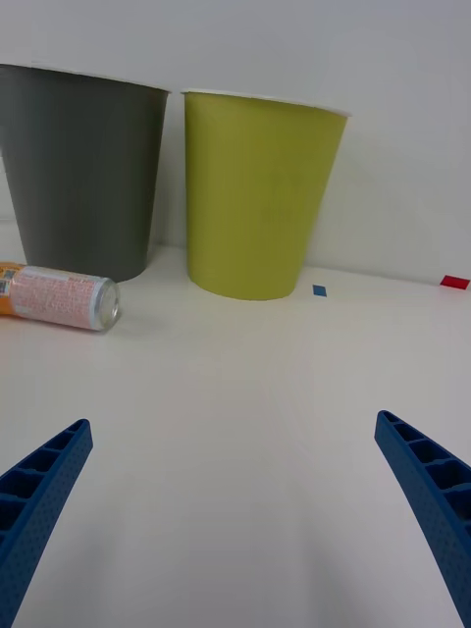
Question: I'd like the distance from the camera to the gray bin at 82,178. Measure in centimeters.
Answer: 41.4

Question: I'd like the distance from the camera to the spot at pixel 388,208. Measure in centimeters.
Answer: 59.6

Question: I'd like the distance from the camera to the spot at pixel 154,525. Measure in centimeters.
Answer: 21.4

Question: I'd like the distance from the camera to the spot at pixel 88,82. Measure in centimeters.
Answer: 36.4

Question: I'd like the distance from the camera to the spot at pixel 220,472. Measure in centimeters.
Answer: 25.3

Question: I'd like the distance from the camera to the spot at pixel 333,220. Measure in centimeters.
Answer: 61.6

